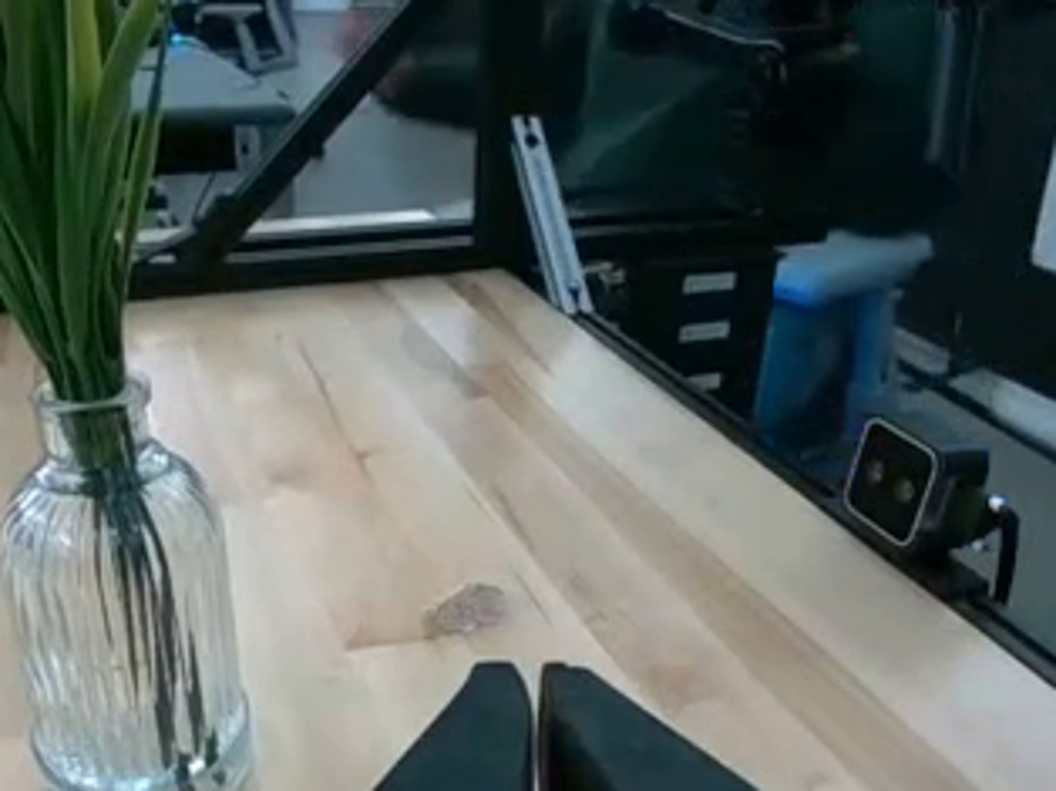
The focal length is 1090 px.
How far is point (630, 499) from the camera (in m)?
0.50
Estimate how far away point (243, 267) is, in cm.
75.2
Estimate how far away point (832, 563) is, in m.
0.45
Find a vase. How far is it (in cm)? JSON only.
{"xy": [112, 546], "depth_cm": 27.9}
